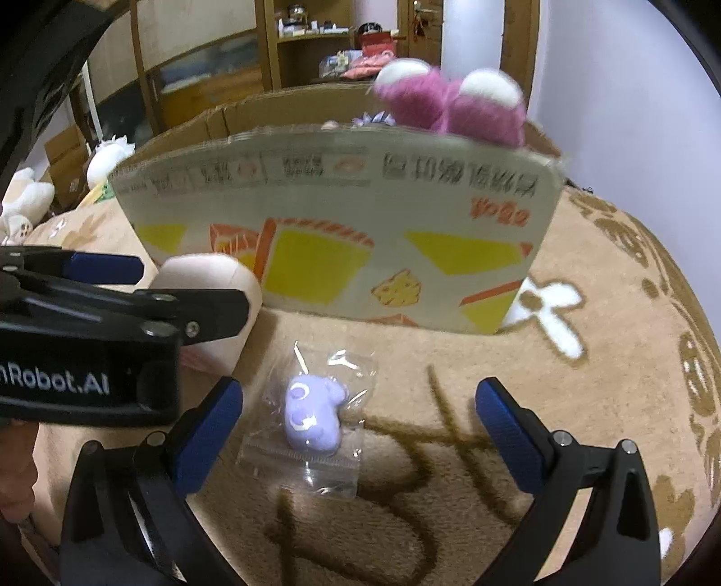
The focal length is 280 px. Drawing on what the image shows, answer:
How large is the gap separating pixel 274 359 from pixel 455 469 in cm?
11.2

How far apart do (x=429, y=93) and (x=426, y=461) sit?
153 mm

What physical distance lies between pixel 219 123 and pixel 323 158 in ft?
0.641

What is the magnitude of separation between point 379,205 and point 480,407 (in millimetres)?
94

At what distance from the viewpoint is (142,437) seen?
0.113 meters

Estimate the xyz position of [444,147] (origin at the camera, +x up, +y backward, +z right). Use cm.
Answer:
(4.9, -7.7, 2.7)

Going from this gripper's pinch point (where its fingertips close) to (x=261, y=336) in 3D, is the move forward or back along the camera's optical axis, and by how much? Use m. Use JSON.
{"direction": "forward", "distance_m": 0.031}

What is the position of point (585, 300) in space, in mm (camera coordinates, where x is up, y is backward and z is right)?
(-1, -157, 169)

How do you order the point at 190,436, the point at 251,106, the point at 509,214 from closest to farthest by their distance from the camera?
the point at 190,436
the point at 509,214
the point at 251,106

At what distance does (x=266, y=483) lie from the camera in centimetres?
10.5

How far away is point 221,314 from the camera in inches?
3.56

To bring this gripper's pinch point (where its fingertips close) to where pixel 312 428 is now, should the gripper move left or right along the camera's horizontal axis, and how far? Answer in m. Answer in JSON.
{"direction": "left", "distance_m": 0.022}

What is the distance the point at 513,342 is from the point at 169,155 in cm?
20.6

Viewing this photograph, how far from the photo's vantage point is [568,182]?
1.168 meters

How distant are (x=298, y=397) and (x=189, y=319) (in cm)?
6.7

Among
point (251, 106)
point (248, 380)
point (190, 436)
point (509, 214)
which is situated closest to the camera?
point (190, 436)

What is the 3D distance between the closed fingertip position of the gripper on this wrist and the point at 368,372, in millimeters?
15

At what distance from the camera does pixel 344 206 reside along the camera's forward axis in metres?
0.104

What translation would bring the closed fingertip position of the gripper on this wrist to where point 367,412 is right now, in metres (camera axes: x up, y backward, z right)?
(-0.019, 0.000, 0.003)

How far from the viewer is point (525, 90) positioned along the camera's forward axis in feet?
3.955

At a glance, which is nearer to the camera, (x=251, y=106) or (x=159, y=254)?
(x=159, y=254)

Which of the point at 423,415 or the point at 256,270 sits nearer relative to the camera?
the point at 423,415

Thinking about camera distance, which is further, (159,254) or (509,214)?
(159,254)

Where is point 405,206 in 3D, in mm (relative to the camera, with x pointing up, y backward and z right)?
(35, -99, 17)

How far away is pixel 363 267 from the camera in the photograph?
0.425ft

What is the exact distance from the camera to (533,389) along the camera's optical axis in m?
0.125

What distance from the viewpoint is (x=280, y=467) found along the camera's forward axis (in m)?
0.111
